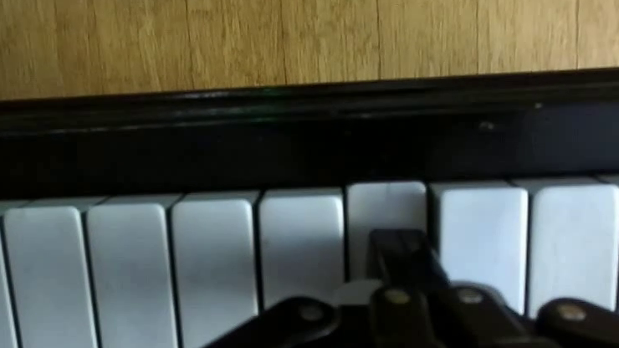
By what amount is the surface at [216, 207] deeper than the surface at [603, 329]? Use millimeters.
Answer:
48 millimetres, approximately.
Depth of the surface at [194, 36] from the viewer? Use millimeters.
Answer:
Roughly 901 millimetres from the viewpoint.
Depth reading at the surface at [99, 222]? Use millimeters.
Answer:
164 millimetres from the camera.
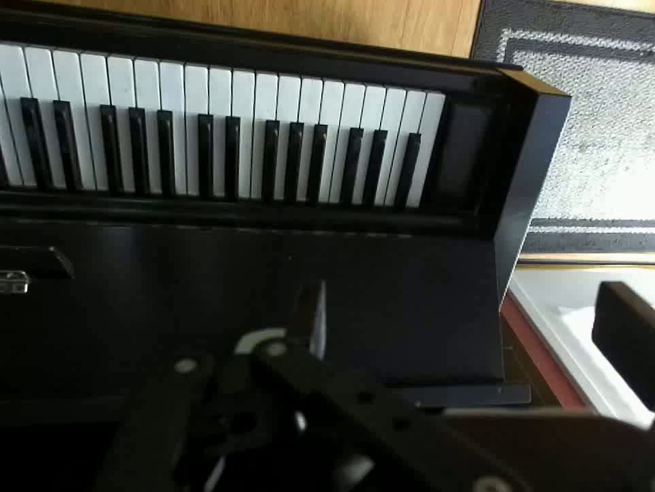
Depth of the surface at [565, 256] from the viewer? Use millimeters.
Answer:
Roughly 1593 millimetres from the viewpoint.
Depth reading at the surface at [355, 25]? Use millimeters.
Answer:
1211 millimetres from the camera.
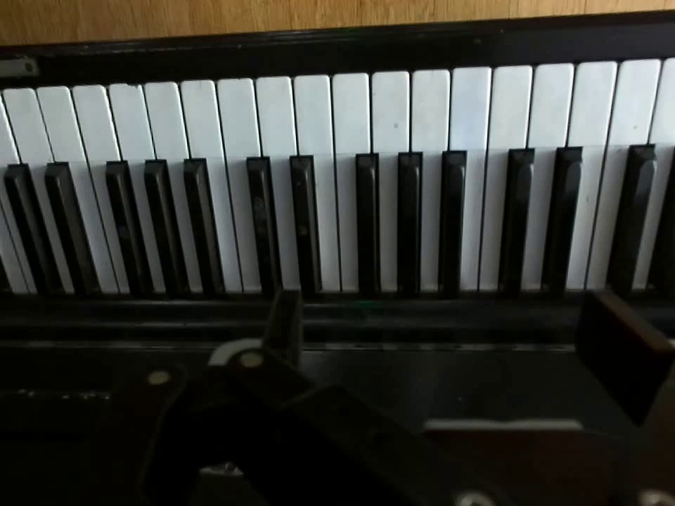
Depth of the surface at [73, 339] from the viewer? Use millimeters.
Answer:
Roughly 364 millimetres from the viewpoint.
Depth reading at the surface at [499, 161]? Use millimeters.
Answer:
319 millimetres from the camera.
